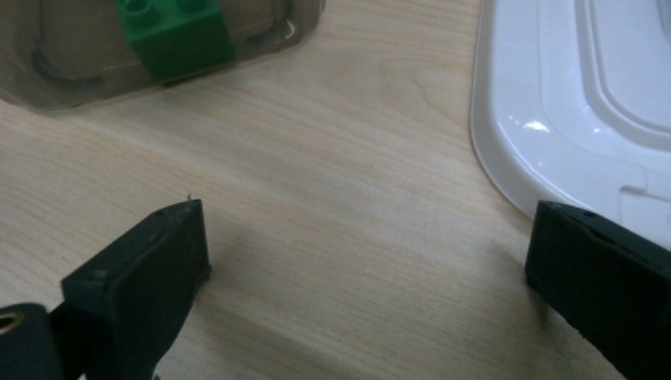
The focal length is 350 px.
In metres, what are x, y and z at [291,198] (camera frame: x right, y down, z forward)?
(-0.013, 0.003, 0.108)

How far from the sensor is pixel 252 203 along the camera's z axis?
107mm

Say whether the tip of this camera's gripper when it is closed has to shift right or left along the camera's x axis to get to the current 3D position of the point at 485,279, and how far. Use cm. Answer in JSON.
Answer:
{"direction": "right", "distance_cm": 3.3}

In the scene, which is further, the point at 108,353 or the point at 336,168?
the point at 336,168

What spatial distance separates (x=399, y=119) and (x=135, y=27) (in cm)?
9.3

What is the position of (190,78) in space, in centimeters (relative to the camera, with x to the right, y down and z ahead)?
(-5.5, -4.3, 13.2)

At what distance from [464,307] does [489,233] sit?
0.024 metres

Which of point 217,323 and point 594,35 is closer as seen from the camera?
point 217,323

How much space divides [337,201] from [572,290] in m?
0.063

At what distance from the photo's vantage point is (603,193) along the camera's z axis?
94 mm

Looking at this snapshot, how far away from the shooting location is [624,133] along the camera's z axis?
110 mm

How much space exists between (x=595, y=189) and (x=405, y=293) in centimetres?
6.0

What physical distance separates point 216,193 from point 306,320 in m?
0.048

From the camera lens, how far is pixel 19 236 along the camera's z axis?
10.3 centimetres

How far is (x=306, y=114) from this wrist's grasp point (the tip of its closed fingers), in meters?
0.040

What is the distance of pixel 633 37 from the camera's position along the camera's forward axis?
123 mm

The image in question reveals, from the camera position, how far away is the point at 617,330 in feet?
0.206

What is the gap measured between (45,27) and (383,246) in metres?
0.163

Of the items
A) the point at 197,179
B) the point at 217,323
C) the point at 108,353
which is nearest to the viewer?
the point at 108,353

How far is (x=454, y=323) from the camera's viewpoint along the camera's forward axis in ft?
0.296

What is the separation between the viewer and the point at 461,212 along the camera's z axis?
4.13 inches

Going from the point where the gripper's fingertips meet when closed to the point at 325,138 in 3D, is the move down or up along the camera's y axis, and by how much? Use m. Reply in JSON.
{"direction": "up", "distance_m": 0.024}

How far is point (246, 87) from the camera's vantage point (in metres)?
0.129

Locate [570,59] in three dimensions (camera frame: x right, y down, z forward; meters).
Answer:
(0.084, -0.047, 0.122)

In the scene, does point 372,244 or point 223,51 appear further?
point 223,51

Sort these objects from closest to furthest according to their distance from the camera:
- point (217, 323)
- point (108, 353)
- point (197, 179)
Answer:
point (108, 353) < point (217, 323) < point (197, 179)

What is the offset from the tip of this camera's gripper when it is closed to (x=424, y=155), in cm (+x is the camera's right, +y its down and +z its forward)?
(2.1, -1.8, 0.2)
